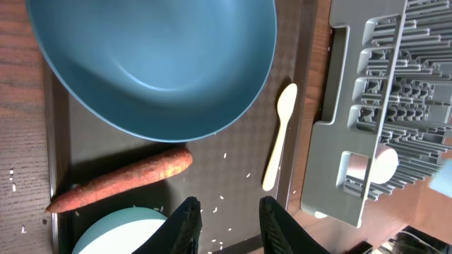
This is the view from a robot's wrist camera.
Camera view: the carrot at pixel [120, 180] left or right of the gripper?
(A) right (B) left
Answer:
B
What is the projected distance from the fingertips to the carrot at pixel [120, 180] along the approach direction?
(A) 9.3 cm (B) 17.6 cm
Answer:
A
